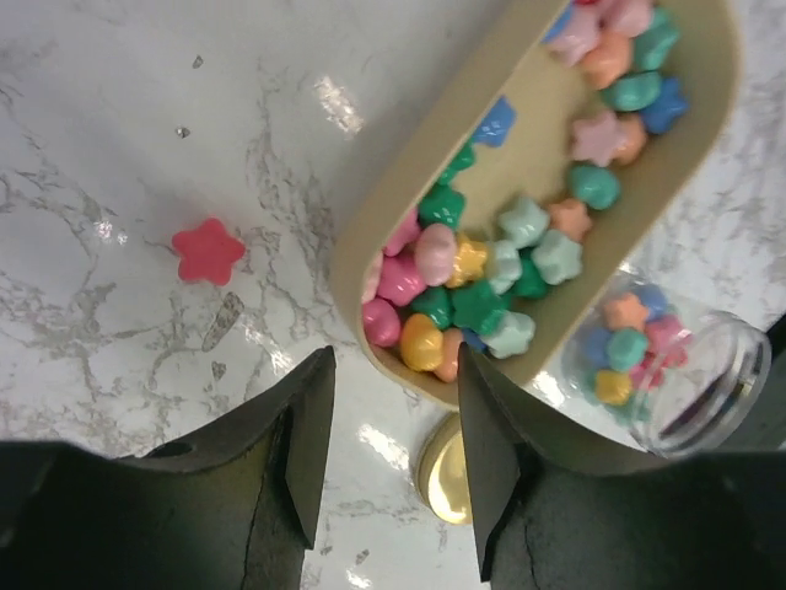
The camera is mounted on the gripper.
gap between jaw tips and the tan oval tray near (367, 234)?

about 0.045 m

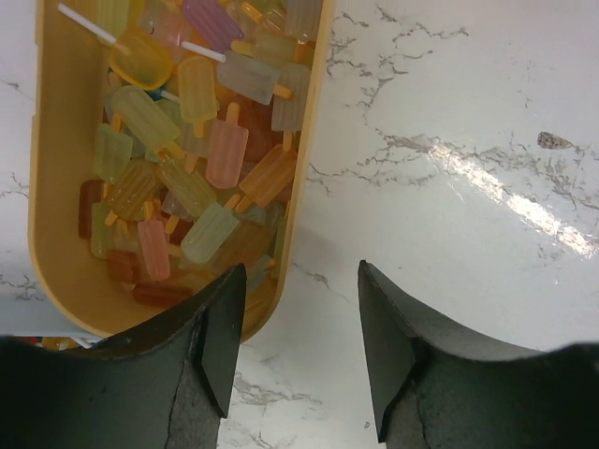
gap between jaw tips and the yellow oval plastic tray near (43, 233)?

about 0.104 m

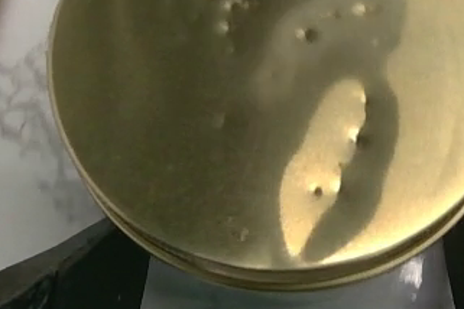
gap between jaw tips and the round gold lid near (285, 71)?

about 0.064 m

